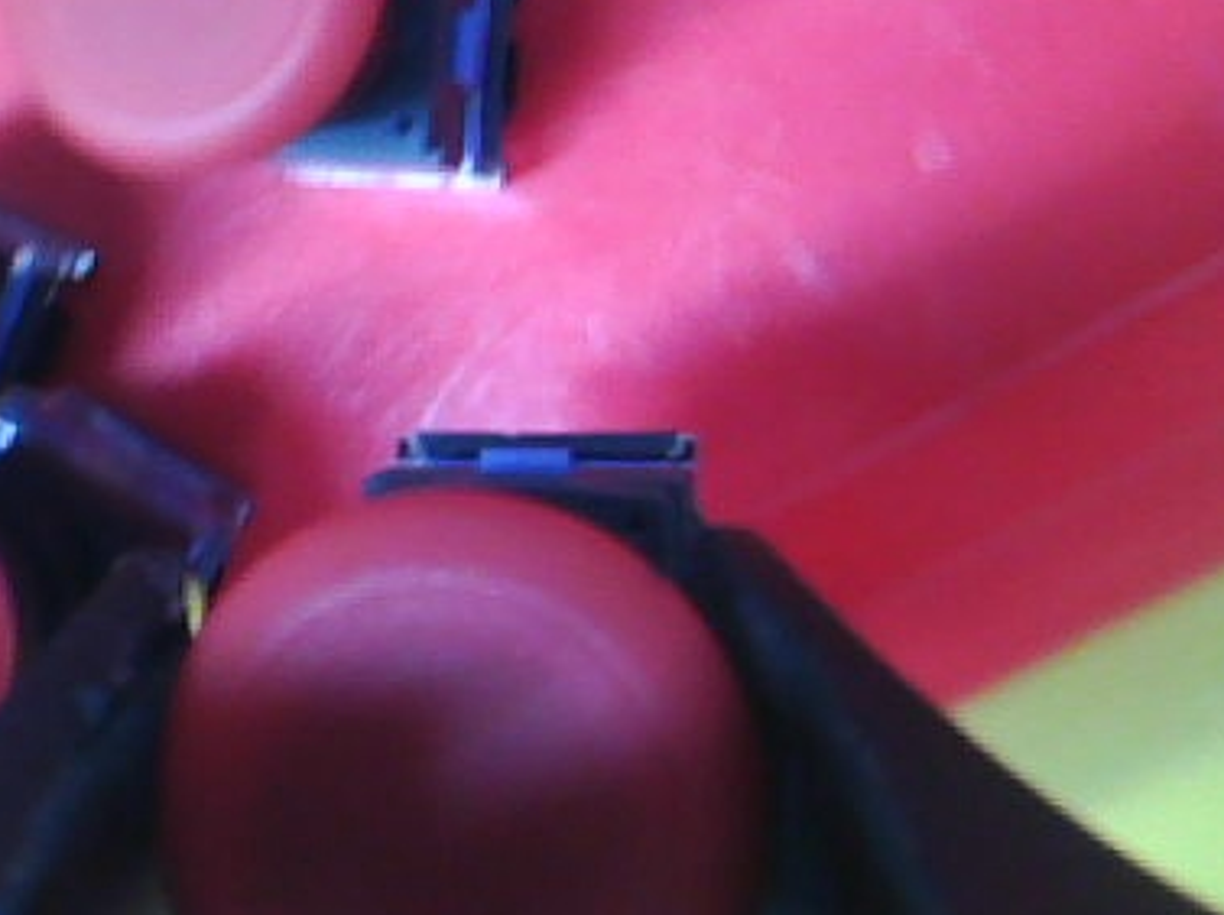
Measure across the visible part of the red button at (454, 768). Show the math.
Real size ≈ 3.3 cm
Endpoints: (167, 768), (761, 768)
Apparent size = 761 - 167 = 594 px
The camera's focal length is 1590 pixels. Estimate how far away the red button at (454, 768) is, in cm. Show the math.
Distance from the camera = focal length * real size / apparent size = 1590 * 3.3 / 594 = 8.8 cm
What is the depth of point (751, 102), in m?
0.211
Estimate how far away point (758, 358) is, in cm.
20.9
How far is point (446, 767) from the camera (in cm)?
8.6
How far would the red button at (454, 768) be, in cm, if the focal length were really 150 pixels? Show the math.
Distance from the camera = focal length * real size / apparent size = 150 * 3.3 / 594 = 0.8 cm
